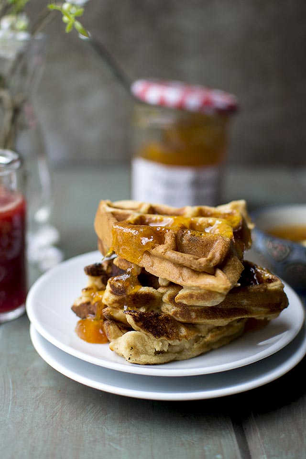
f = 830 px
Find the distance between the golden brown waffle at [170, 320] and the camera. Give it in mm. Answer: 438 mm.
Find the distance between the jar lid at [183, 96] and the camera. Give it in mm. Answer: 672 mm.
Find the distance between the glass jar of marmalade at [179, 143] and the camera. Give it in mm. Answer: 685 mm.
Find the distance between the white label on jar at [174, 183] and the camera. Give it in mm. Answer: 680 mm.
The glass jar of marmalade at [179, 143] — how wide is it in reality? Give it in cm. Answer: 7.7 cm.
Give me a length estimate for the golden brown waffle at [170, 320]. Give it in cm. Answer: 11.1 cm.
